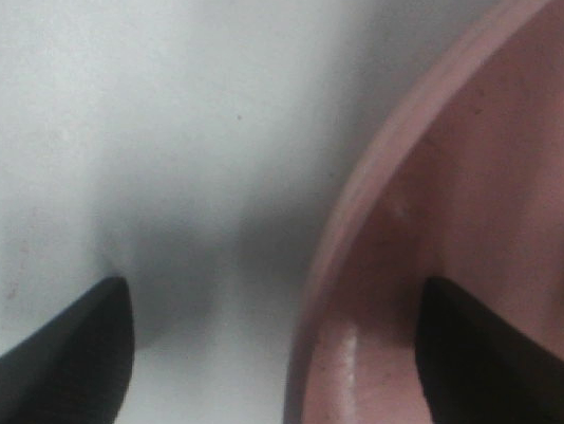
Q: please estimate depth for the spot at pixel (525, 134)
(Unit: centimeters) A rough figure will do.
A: about 11 centimeters
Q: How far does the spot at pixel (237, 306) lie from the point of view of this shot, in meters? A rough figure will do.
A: about 0.12 meters
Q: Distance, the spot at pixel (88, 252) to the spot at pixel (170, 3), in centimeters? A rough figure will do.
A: about 6 centimeters
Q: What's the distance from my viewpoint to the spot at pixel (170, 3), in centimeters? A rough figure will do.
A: about 10 centimeters
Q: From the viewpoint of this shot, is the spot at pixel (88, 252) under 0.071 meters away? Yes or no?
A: no
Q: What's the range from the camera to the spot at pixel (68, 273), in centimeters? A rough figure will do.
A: about 12 centimeters
